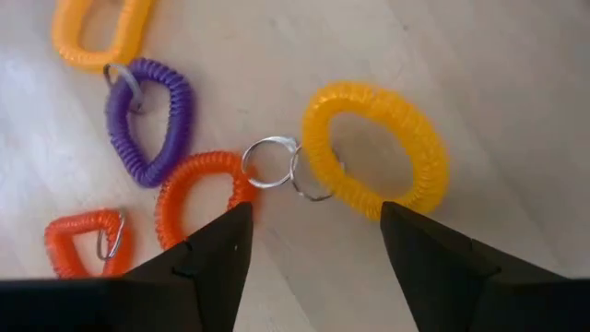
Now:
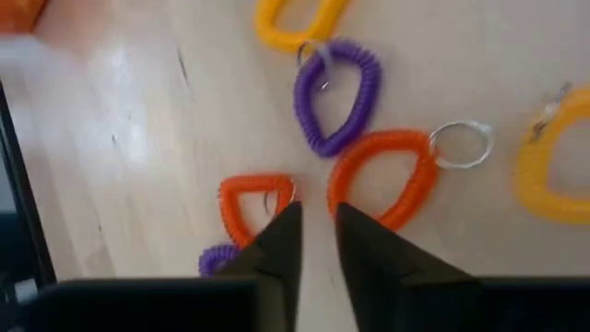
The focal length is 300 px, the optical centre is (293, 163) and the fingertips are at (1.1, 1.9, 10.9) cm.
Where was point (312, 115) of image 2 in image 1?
[131, 142]
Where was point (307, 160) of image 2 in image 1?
[132, 193]
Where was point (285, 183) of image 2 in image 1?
[114, 219]
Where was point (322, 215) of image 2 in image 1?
[156, 249]
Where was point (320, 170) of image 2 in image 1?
[146, 201]
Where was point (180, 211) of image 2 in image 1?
[11, 262]
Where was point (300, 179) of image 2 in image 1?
[128, 213]
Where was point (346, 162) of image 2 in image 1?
[167, 191]
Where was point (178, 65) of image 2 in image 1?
out of view
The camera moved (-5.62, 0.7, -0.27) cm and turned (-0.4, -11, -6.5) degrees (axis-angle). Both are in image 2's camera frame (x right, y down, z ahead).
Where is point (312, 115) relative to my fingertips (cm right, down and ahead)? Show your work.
Match in image 1: (131, 142)
Lens distortion: small
With the camera's turn undone = (131, 142) rotated by (0.4, 11, 6.5) degrees = (202, 128)
Parallax in x = 202 − 312 = -110 px
Pixels from centre = 202 − 293 = -91 px
Depth = (focal length × move right − pixels from centre × move ahead) ÷ parallax = (300 × (-5.62) − (-91) × (-0.27)) ÷ (-110) = (-1686 − 24.57) ÷ (-110) = -1710.57 ÷ (-110) = 15.6 cm
Right of the camera = (x − centre x) × depth ÷ focal length = (312 − 293) × 15.6 ÷ 300 = 1.0 cm
Down from the camera = (y − centre y) × depth ÷ focal length = (115 − 163) × 15.6 ÷ 300 = -2.5 cm
From the fingertips = (right, down, depth) − fingertips = (1.0, -2.5, 15.6) − (1.1, 1.9, 10.9) = (-0.1, -4.4, 4.7) cm
If I closed now, would that point be between the fingertips? no
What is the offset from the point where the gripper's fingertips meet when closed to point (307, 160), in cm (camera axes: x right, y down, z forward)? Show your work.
Match in image 1: (132, 193)
Lens distortion: small
With the camera's turn undone = (132, 193) rotated by (0.4, 11, 6.5) degrees = (198, 175)
Parallax in x = 198 − 307 = -109 px
Pixels from centre = 198 − 293 = -95 px
Depth = (focal length × move right − pixels from centre × move ahead) ÷ parallax = (300 × (-5.62) − (-95) × (-0.27)) ÷ (-109) = (-1686 − 25.65) ÷ (-109) = -1711.65 ÷ (-109) = 15.7 cm
Right of the camera = (x − centre x) × depth ÷ focal length = (307 − 293) × 15.7 ÷ 300 = 0.7 cm
Down from the camera = (y − centre y) × depth ÷ focal length = (160 − 163) × 15.7 ÷ 300 = -0.2 cm
From the fingertips = (right, down, depth) − fingertips = (0.7, -0.2, 15.7) − (1.1, 1.9, 10.9) = (-0.4, -2.1, 4.8) cm
If I closed now, would that point be between the fingertips? no
